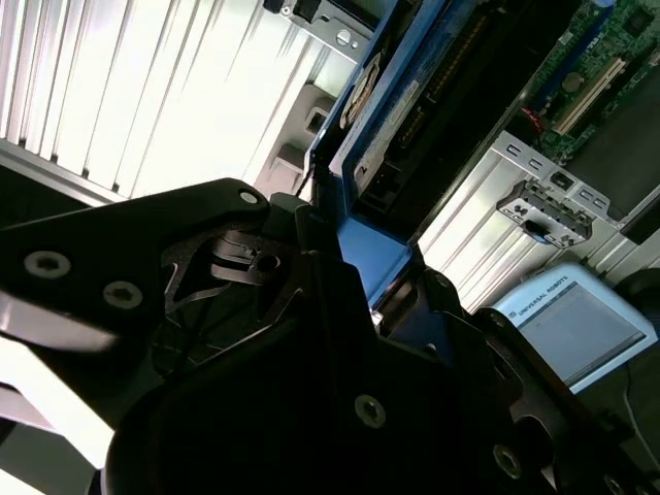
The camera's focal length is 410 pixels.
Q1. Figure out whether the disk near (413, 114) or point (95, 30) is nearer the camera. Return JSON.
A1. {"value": "disk near (413, 114)"}

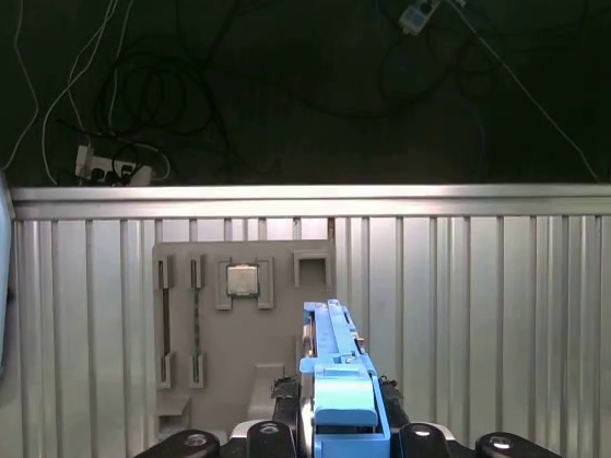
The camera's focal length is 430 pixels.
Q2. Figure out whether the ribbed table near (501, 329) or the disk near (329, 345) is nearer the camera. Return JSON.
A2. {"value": "disk"}

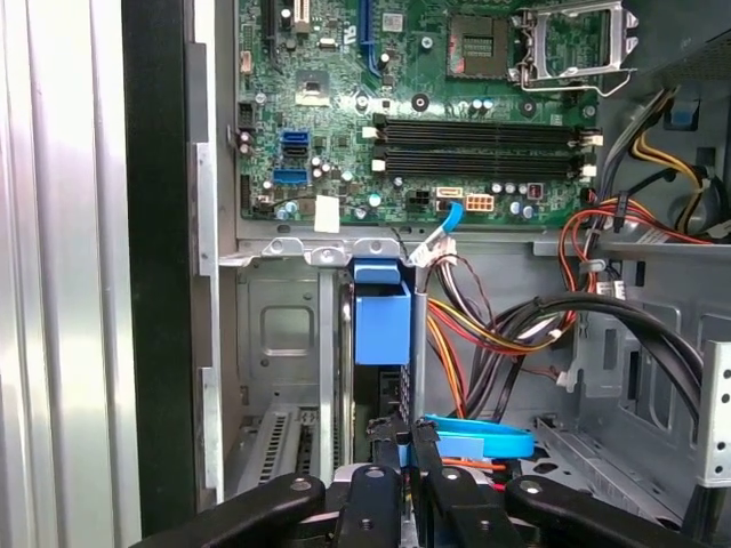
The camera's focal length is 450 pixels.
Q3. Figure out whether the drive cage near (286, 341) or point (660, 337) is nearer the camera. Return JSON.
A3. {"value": "point (660, 337)"}

